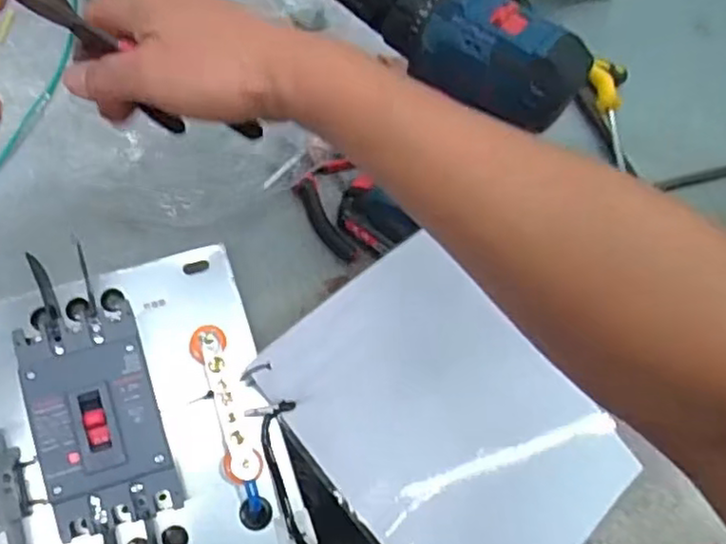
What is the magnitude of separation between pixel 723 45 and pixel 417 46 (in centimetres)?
44.9

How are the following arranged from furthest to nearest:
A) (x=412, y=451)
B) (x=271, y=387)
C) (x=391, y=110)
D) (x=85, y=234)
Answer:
(x=412, y=451) → (x=85, y=234) → (x=271, y=387) → (x=391, y=110)

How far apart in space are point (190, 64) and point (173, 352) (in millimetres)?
221

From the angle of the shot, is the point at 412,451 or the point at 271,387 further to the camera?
the point at 412,451

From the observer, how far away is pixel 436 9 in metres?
0.384

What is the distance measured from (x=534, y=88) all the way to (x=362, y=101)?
4.56 inches

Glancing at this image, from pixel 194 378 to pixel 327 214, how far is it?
0.172 m

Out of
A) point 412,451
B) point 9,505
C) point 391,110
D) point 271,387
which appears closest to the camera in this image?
point 391,110

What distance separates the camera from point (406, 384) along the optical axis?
552 millimetres

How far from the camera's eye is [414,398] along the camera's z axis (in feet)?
1.813

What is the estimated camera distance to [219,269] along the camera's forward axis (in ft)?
1.583

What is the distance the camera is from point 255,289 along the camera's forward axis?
20.20 inches

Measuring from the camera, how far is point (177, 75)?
0.318 m

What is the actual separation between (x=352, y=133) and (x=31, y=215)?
0.320 meters

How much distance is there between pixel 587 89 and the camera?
2.131 feet

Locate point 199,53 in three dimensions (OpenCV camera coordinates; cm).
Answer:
(-8.1, -10.5, 31.5)

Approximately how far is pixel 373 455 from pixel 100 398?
0.893 ft

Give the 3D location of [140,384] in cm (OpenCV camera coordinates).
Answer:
(-13.5, 6.7, 38.3)

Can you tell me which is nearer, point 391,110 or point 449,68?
point 391,110

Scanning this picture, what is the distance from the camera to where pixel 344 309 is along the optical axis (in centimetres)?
47.7

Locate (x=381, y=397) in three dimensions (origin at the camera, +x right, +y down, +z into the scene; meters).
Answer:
(0.010, 0.103, 0.564)

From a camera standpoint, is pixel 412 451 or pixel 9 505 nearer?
pixel 9 505

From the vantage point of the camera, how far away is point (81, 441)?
1.189ft
